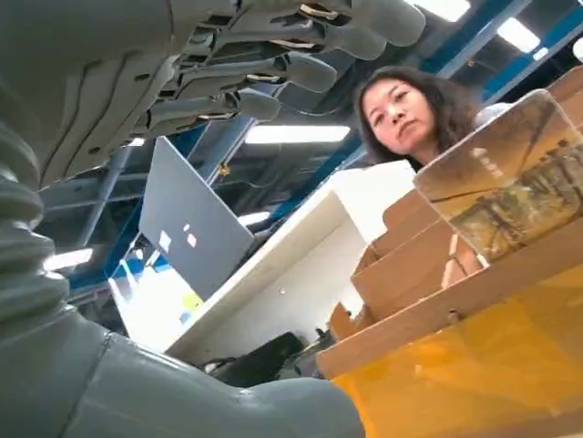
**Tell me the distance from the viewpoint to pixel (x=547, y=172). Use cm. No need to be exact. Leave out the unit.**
13

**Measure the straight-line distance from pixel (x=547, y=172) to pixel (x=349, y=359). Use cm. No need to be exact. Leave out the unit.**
13

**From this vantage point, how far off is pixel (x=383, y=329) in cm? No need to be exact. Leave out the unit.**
18

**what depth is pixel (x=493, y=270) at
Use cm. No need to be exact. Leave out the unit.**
15

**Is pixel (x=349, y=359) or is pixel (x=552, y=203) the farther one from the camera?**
pixel (x=349, y=359)

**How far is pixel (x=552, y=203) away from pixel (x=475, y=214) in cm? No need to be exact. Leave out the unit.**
3

